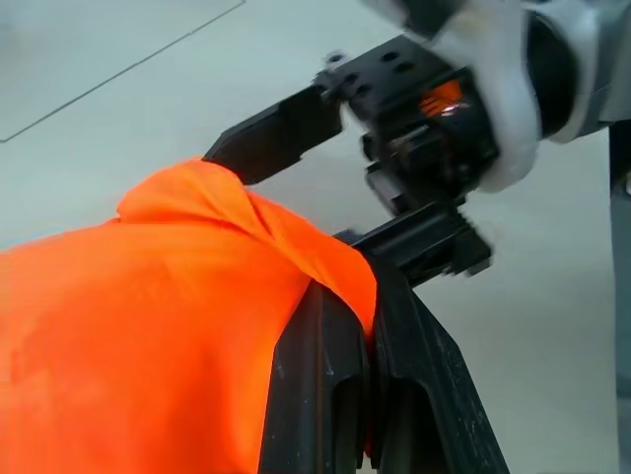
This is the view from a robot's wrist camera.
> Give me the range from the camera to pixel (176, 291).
9.3 centimetres
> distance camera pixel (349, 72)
14.0 centimetres
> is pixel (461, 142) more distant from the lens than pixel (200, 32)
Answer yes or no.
no
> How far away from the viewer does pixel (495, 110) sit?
11.1 centimetres
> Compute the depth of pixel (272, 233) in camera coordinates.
7.9 centimetres
